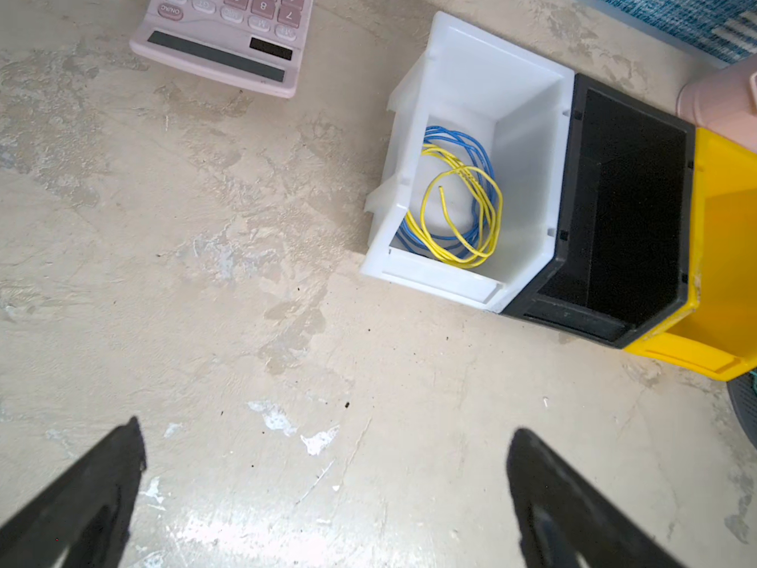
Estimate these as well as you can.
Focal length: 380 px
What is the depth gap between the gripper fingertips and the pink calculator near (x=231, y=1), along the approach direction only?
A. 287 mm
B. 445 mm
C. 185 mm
A.
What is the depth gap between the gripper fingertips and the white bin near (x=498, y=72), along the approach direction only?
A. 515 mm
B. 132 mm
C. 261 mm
C.
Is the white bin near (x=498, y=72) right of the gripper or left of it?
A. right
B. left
A.
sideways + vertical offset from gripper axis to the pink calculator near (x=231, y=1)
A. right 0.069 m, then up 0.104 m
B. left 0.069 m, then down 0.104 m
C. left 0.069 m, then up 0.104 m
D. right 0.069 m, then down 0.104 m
C.
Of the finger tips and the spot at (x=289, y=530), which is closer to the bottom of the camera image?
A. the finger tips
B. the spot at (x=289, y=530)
B.
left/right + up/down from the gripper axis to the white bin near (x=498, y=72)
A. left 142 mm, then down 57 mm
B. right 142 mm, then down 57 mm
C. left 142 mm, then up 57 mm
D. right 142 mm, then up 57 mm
D.
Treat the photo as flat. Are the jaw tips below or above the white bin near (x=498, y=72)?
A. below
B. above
A.
